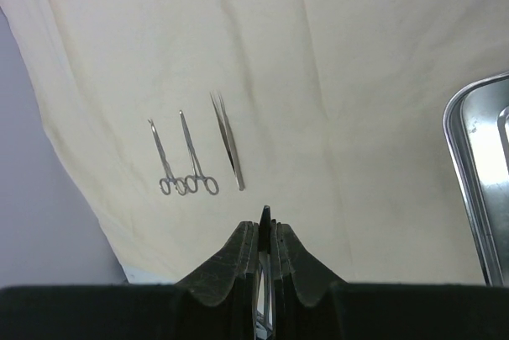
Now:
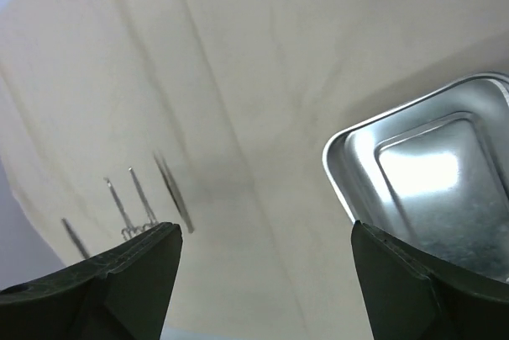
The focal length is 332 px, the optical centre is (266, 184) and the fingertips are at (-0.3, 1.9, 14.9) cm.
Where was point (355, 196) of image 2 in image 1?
[468, 166]
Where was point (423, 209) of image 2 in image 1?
out of view
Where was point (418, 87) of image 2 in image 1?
out of view
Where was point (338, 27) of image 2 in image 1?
out of view
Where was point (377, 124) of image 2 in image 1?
out of view
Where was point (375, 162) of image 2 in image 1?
[498, 130]
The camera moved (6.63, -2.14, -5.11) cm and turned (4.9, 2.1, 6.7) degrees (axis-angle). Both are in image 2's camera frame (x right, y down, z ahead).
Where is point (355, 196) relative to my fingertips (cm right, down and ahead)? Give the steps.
Match in image 1: (468, 166)
Lens distortion: small
With the camera's turn undone = (468, 166) rotated by (-4.9, -2.1, -6.7) degrees = (449, 172)
Shift in x = 449 − 355 = 94 px
Pixels from centre = 449 − 266 = 183 px
Depth = (focal length × move right − pixels from centre × move ahead) / shift = (332 × 6.63 − 183 × (-5.11)) / 94 = (2201.16 − (-935.13)) / 94 = 3136.29 / 94 = 33.4 cm
Right of the camera = (x − centre x) × depth / focal length = (355 − 266) × 33.4 / 332 = 9.0 cm
Down from the camera = (y − centre y) × depth / focal length = (196 − 184) × 33.4 / 332 = 1.2 cm
From the fingertips = (right, down, depth) − fingertips = (9.0, 1.2, 33.4) − (-0.3, 1.9, 14.9) = (9.3, -0.7, 18.5) cm
If I closed now, would that point be between the fingertips? no
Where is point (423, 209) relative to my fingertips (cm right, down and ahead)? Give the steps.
Match in image 1: out of view, so can't triangulate
Depth ≈ 32.3 cm
Right of the camera ≈ 15.5 cm
Down from the camera ≈ 2.5 cm
From the fingertips = (right, down, depth) − fingertips = (15.5, 2.5, 32.3) − (-0.3, 1.9, 14.9) = (15.8, 0.6, 17.4) cm
If I closed now, would that point be between the fingertips? no
